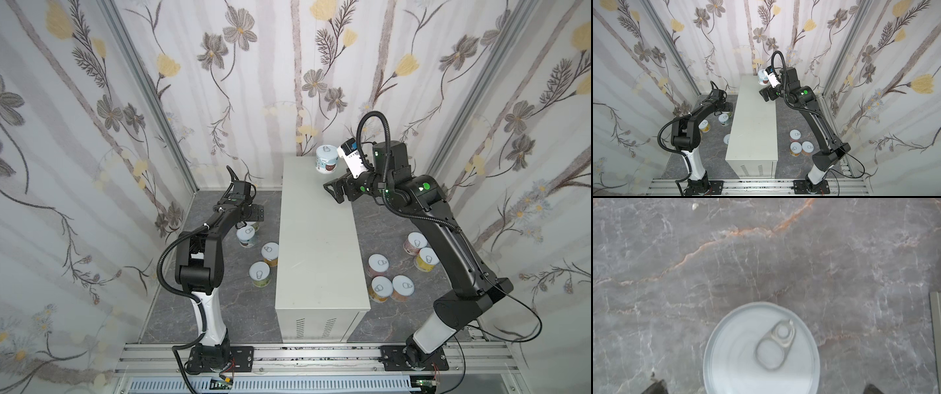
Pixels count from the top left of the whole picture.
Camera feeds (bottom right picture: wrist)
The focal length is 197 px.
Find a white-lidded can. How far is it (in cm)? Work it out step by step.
Pixel: (761, 367)
Edges: (703, 360), (819, 376)
Size in pixels = sqrt((819 - 703)^2 + (376 - 360)^2) = 117 px
Actual size: about 7.5 cm
Depth = focal length * actual size / size in pixels = 197 * 7.5 / 117 = 12.6 cm
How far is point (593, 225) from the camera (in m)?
0.21
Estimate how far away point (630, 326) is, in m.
0.19
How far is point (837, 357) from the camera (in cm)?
18.5
